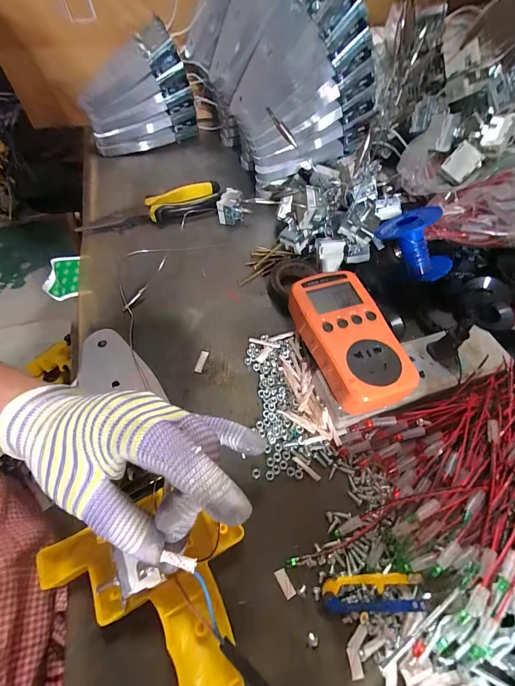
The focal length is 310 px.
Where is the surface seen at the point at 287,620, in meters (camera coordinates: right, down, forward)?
(0.020, 0.188, 0.211)

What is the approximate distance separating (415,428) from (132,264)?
335 millimetres

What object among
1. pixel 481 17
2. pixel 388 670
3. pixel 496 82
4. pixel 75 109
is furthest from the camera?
pixel 75 109

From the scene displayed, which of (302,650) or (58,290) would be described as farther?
(58,290)

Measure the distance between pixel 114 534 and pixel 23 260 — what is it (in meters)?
1.593

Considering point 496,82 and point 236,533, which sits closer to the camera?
point 236,533

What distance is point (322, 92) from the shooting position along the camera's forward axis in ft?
1.165

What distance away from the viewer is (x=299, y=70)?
1.101 ft

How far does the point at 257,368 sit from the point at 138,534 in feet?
0.564

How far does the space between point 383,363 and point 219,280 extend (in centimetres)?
20.8

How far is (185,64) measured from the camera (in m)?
0.435

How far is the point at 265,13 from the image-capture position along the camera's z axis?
33.4 centimetres

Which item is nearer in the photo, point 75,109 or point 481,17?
point 481,17

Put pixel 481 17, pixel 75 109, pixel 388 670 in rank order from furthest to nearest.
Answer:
1. pixel 75 109
2. pixel 481 17
3. pixel 388 670

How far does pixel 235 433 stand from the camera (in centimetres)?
21.4

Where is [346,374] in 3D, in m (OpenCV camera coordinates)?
(0.067, 0.024, 0.237)

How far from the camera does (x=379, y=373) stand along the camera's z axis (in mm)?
238

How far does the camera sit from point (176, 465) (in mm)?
150

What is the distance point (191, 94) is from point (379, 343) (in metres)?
0.469

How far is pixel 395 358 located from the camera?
24.7cm

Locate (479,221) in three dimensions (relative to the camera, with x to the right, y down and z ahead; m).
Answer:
(0.246, -0.135, 0.346)

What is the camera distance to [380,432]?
261mm

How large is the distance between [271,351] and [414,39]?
455 millimetres
